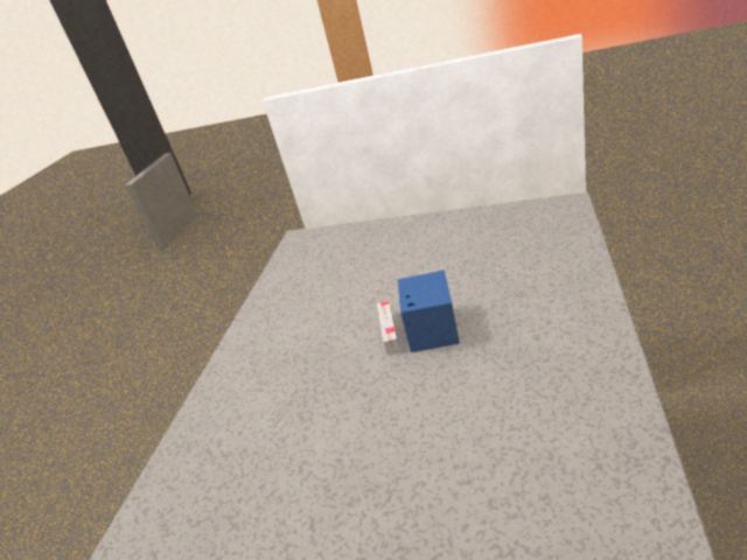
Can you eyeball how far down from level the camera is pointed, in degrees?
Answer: 32
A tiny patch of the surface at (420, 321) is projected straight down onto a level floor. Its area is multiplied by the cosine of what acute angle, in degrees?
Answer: 90
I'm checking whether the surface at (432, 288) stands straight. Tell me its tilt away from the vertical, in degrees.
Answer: 90
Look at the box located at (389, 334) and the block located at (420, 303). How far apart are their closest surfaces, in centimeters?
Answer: 1.4
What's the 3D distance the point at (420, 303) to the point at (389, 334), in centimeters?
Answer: 7.1
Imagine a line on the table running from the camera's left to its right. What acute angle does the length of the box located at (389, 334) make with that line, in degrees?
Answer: 85
